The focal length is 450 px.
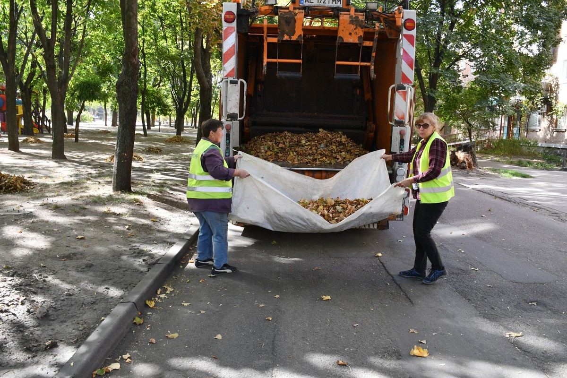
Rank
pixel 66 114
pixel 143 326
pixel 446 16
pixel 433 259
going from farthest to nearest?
pixel 66 114 → pixel 446 16 → pixel 433 259 → pixel 143 326

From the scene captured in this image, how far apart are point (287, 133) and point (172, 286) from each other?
3.50m

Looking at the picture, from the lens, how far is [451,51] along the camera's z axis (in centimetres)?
1678

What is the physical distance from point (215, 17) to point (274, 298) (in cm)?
774

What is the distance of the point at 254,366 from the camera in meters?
3.01

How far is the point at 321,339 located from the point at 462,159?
1407 centimetres

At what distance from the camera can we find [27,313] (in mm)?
3465

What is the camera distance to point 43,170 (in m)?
11.0

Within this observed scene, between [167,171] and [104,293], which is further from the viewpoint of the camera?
[167,171]

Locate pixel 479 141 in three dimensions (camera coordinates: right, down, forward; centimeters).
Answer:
(1082, -259, 2473)

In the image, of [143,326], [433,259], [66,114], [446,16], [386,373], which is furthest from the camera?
[66,114]

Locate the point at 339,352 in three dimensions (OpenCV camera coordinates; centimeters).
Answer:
(40, 117, 320)

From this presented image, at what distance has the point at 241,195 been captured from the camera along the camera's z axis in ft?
17.3

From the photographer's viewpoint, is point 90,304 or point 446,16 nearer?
point 90,304

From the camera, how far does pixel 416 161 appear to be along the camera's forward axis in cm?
475

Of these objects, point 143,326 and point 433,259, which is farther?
point 433,259

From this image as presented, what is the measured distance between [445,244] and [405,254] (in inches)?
32.8

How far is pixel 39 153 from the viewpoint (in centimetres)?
1529

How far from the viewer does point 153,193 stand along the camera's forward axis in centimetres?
859

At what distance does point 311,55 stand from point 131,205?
3.87 meters

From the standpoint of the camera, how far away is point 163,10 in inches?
863

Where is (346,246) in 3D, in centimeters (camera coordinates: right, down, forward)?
(84, 77, 600)

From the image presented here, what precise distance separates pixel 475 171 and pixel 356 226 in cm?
1176
